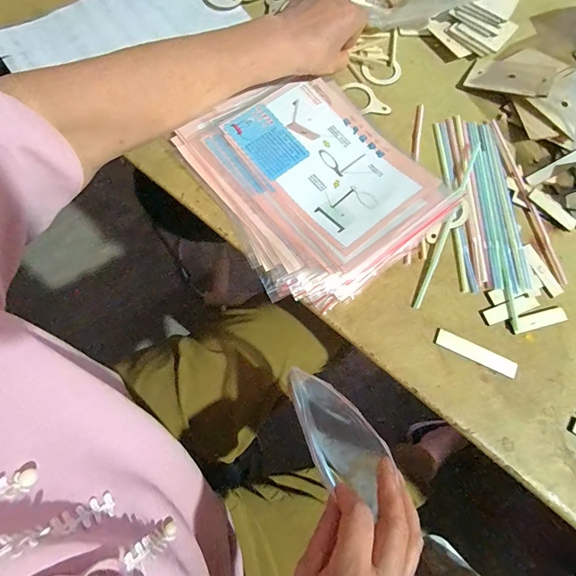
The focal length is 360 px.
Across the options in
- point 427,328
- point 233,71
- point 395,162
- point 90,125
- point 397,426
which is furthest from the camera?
point 397,426

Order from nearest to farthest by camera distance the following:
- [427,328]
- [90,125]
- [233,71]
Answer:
1. [90,125]
2. [233,71]
3. [427,328]

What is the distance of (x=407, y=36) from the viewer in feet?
1.512

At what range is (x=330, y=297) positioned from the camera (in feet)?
1.181

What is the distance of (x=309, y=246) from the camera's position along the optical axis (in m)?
0.365

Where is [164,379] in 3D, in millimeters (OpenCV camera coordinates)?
(-149, 110, 437)

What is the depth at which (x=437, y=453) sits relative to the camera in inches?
33.59

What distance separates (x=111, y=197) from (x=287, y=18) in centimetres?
95.6

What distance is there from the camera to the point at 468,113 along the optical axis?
0.431 m

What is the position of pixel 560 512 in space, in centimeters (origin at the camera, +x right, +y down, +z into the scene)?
(23.9, 19.7, 32.0)

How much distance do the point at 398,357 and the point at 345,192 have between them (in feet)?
0.590

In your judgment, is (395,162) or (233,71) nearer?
(233,71)

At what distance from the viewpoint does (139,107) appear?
29.5 centimetres

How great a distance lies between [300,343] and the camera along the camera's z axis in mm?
448

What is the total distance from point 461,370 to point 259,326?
0.224 metres

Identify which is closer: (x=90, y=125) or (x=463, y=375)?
(x=90, y=125)

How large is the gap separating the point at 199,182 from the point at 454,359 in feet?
1.046

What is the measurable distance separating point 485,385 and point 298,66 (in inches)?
14.44

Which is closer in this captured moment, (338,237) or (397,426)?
(338,237)

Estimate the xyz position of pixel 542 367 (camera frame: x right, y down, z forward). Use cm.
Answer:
(24.8, 7.7, 35.2)

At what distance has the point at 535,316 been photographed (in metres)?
0.363

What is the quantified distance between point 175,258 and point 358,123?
80.9 centimetres

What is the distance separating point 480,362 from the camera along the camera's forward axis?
352mm
